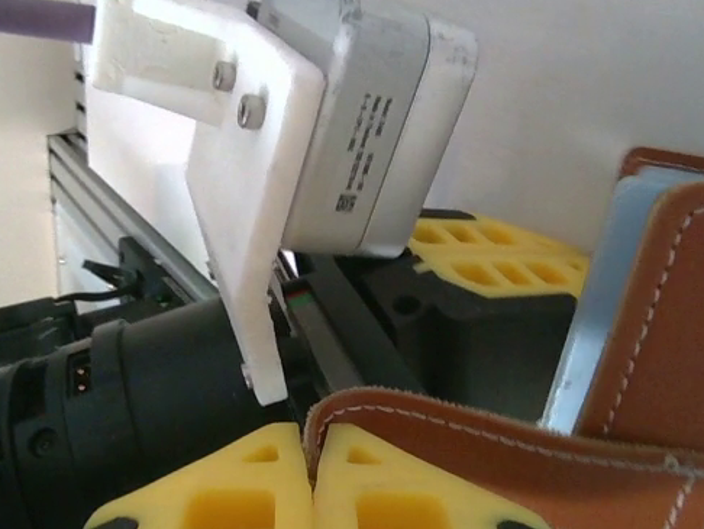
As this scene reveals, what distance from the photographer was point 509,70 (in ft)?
0.586

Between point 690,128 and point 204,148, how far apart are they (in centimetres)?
11.9

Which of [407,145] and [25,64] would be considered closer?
[407,145]

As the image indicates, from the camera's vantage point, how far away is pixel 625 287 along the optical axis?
99mm

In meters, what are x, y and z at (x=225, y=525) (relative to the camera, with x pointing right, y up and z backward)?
(-0.016, -0.033, -0.072)

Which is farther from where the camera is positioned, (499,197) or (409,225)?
(499,197)

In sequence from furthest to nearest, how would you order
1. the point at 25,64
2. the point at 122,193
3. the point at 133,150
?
the point at 25,64 > the point at 122,193 > the point at 133,150

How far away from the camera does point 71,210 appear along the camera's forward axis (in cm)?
56.0

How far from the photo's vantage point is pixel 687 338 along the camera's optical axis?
0.324 feet

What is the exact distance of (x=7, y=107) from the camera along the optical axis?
0.533 m

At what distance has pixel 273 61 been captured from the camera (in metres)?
0.087

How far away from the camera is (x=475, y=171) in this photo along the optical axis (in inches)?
7.69

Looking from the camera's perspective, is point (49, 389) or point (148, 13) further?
point (49, 389)

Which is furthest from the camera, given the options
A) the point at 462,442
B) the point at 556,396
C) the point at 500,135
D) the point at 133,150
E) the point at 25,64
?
the point at 25,64

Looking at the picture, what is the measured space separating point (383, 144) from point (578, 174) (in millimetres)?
96

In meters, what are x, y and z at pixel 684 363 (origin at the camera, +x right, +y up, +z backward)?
(0.056, -0.017, -0.100)

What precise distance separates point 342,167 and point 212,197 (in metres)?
0.030

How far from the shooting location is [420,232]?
0.518ft

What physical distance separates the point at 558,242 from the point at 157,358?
120 millimetres

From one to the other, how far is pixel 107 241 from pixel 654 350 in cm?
47.6

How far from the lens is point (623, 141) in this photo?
0.159m

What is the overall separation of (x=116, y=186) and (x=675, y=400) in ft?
1.452

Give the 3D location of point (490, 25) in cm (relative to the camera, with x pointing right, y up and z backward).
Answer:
(4.3, 7.5, -18.0)
